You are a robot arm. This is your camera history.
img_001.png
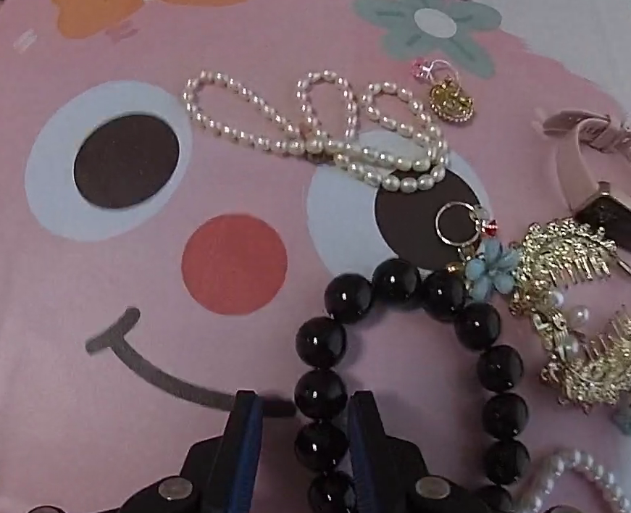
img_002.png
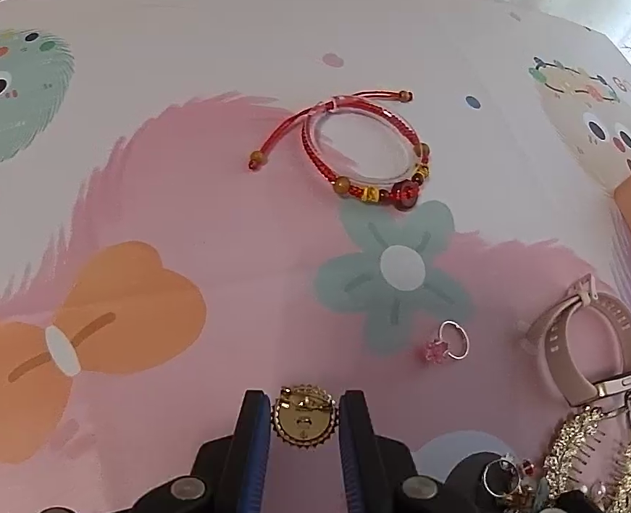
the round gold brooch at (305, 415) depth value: 13cm
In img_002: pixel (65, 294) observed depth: 15cm
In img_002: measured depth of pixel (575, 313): 20cm
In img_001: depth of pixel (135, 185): 15cm
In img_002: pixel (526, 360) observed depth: 18cm
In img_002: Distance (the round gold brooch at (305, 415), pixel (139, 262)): 9cm
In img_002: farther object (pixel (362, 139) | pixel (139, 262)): pixel (362, 139)
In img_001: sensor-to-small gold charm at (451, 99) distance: 17cm
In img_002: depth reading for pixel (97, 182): 17cm
